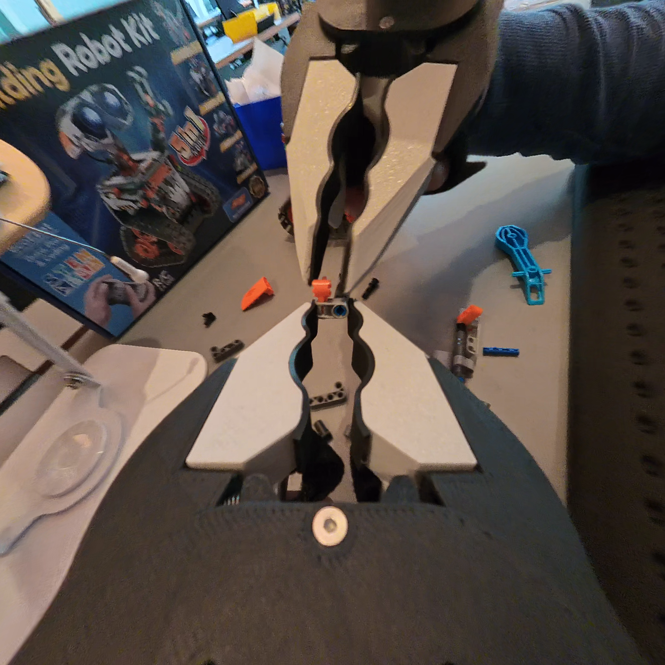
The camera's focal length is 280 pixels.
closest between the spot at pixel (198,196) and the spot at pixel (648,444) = spot at pixel (648,444)
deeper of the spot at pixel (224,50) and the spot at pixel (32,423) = spot at pixel (224,50)
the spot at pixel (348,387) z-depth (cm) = 22.8
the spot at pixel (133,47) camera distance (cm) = 27.5
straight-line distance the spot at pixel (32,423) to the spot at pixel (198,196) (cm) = 31.0
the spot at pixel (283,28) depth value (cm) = 215.1
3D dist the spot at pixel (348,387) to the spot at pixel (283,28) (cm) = 309.1
